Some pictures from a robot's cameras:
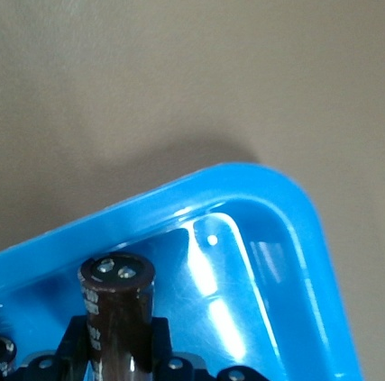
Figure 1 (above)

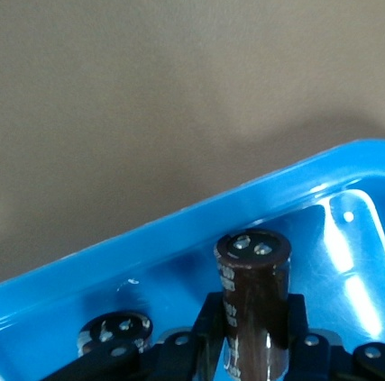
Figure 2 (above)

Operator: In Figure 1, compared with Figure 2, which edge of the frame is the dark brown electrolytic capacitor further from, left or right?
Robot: right
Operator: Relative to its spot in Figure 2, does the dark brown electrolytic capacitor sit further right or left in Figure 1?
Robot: left
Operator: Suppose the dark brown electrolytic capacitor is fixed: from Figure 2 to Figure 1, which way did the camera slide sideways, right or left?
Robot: right
